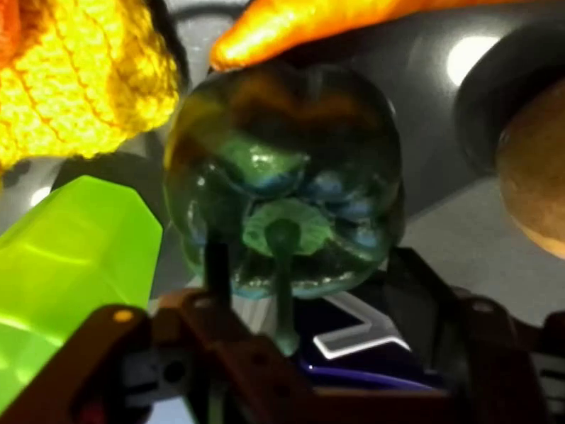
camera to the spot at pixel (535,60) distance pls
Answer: 219 mm
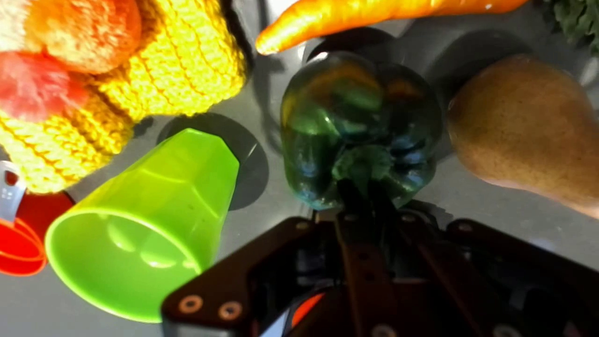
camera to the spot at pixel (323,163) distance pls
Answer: 156 mm
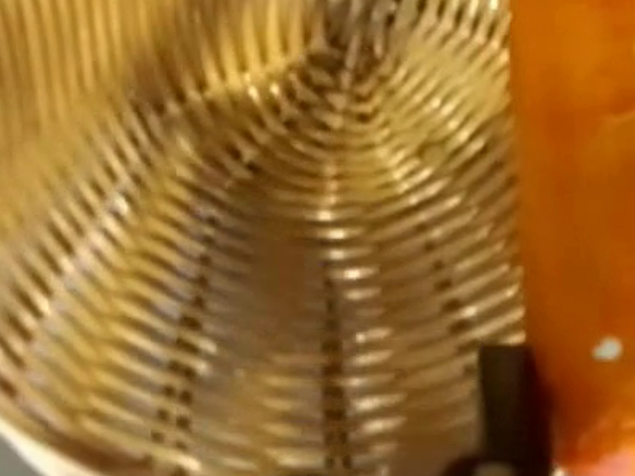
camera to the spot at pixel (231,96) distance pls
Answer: 209 mm
